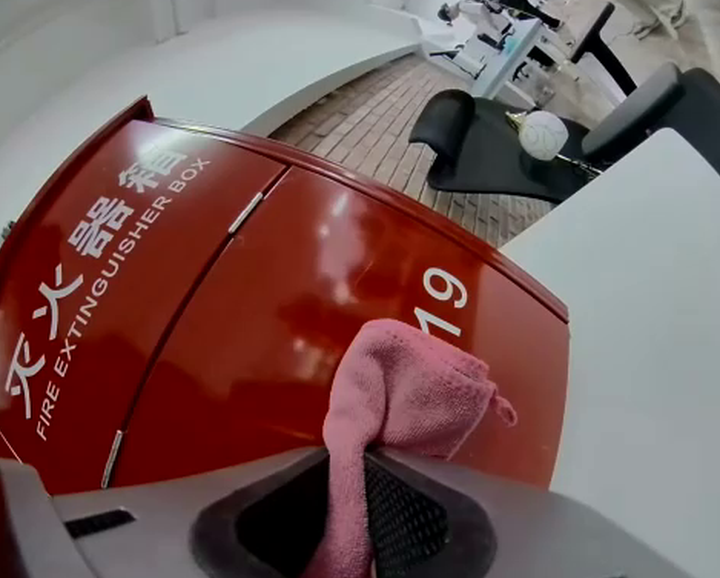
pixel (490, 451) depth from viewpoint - 0.116 m.
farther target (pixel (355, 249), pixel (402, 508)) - Pixel (355, 249).
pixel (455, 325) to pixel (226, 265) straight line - 0.147 m.
